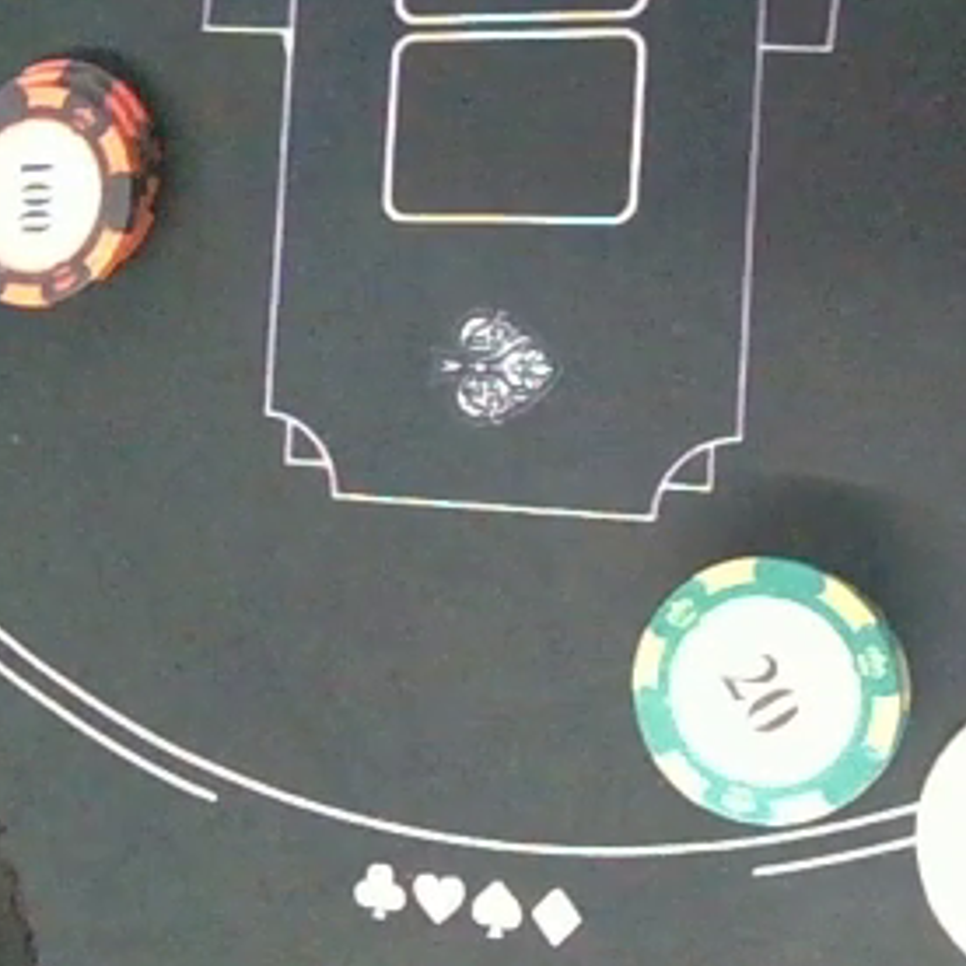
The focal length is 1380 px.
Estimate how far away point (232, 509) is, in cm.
25.0
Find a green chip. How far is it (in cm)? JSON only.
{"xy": [768, 670], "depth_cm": 20.3}
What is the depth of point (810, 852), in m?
0.221
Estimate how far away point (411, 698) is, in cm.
24.0
